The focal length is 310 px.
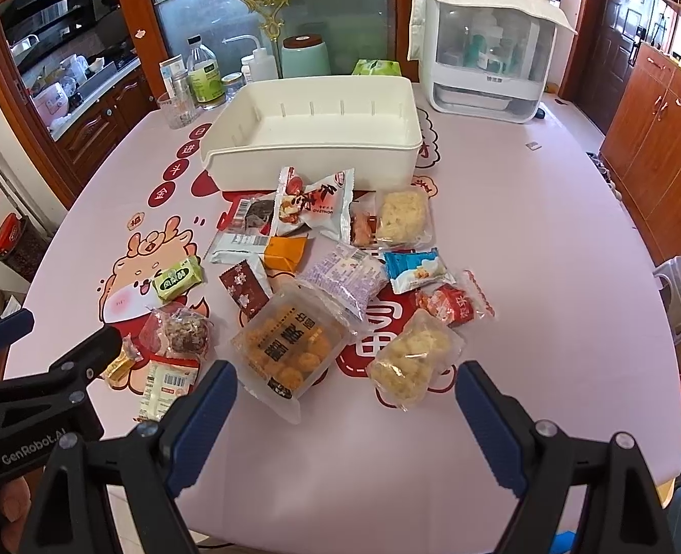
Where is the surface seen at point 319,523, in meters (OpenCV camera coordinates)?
(-0.021, 0.226, 0.219)

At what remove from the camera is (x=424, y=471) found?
0.240m

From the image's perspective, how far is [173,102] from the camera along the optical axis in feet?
1.921

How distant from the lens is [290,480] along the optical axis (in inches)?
9.61

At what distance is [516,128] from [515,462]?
0.671 meters

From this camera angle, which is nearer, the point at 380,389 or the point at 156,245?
the point at 380,389

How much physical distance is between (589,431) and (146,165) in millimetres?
856

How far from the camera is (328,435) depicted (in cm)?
26.7

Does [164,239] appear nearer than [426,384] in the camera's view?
No

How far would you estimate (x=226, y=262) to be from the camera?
1.239 ft

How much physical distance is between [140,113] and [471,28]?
1.878 m

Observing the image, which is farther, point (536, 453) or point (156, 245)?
point (156, 245)

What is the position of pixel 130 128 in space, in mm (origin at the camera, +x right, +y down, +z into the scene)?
(-1239, -870, 1364)

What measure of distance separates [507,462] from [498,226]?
1.251 feet

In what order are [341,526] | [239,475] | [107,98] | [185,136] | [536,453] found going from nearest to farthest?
[536,453] → [341,526] → [239,475] → [185,136] → [107,98]

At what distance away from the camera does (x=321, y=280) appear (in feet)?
0.978

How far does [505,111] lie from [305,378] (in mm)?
630

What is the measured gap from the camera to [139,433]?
0.223ft

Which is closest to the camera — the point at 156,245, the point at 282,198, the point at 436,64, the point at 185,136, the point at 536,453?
the point at 536,453

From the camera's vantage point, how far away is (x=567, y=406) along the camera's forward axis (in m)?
0.252

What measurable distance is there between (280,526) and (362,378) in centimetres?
17.3

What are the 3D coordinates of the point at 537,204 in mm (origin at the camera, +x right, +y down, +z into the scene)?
(305, -112, 404)

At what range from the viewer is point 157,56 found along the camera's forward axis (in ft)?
1.854
